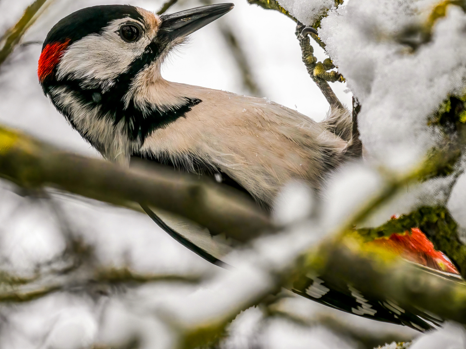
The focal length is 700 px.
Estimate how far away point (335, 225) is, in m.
0.132
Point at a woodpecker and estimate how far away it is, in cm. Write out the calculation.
Location: (193, 123)
Edges: (53, 27), (432, 320)
Apparent span = √((432 − 53)² + (320 − 27)²) = 479 px
Physical span ≈ 15.3 cm
Depth = focal length × physical span / apparent span = 700 × 15.3 / 479 = 22.4 cm
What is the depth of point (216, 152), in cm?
20.9
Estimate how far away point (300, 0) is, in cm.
20.2
